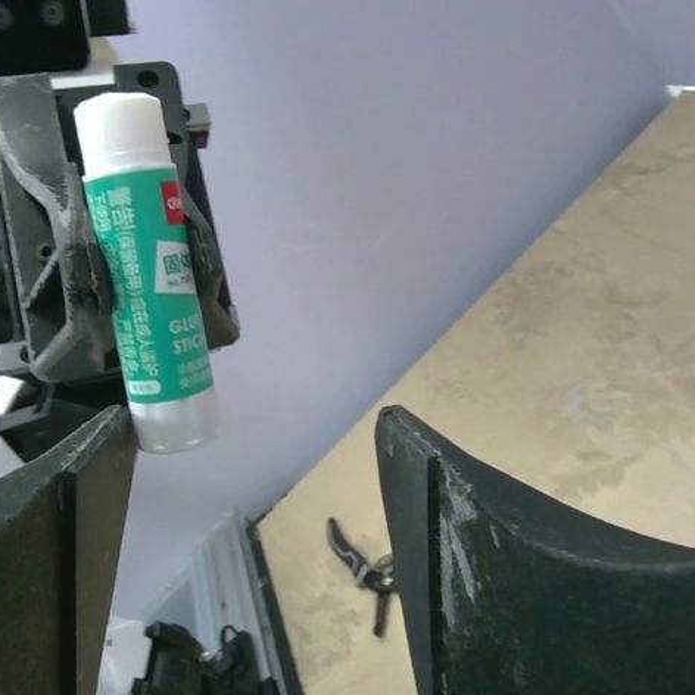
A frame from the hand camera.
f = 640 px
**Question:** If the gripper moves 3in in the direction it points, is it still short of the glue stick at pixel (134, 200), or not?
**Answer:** No.

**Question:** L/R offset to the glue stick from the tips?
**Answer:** 1.0in to the left.

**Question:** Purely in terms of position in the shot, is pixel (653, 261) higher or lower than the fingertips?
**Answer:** Higher.

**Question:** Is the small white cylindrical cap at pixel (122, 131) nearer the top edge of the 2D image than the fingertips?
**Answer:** Yes.

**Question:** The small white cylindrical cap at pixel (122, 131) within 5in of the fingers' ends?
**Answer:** Yes.

